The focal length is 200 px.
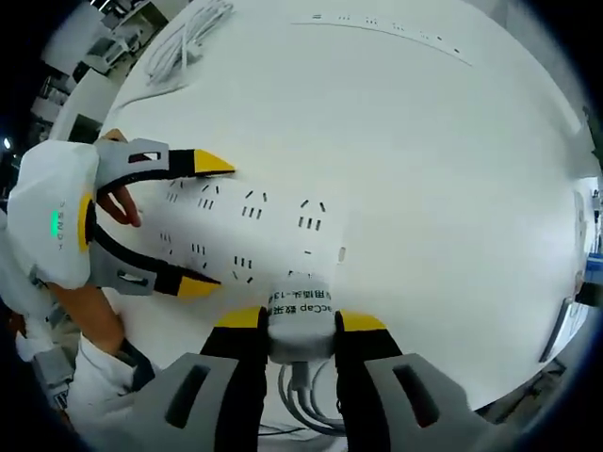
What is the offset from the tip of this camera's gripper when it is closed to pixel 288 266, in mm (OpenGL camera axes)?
(-21, 25, -17)

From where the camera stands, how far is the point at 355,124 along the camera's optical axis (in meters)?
0.172

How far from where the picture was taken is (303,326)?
88 millimetres

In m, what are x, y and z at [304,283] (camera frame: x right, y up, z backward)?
(0.002, -0.035, -0.116)

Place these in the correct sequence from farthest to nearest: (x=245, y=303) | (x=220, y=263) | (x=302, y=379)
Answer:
1. (x=245, y=303)
2. (x=220, y=263)
3. (x=302, y=379)

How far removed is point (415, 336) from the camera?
158 millimetres

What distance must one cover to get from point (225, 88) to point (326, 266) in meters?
0.239

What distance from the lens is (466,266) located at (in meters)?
0.152

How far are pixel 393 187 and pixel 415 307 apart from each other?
117 mm

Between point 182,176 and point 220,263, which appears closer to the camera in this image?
point 182,176

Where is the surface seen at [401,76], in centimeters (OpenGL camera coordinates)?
(12.0, 17.7, -16.5)

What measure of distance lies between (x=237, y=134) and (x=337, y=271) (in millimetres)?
172

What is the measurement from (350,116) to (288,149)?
0.072m

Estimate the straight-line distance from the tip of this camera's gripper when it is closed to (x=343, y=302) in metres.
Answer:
0.053

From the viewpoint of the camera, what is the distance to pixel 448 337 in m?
0.151

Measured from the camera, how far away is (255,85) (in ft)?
0.621

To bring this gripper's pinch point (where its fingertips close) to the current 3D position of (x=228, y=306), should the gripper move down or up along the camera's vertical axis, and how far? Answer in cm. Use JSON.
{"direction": "down", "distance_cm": 3.0}

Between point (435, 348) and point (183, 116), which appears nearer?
point (435, 348)

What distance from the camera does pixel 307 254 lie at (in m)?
0.141

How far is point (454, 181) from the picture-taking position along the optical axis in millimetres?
156

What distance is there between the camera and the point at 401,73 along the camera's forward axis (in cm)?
16.5

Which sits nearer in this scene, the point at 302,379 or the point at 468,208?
the point at 302,379

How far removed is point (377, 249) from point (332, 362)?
12.6 cm

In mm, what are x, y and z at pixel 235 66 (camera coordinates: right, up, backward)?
(-90, 217, -196)

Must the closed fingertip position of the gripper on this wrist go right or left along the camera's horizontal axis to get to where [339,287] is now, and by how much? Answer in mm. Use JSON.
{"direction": "right", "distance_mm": 23}

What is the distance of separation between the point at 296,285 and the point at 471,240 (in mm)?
187

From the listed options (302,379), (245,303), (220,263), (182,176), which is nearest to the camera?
(302,379)
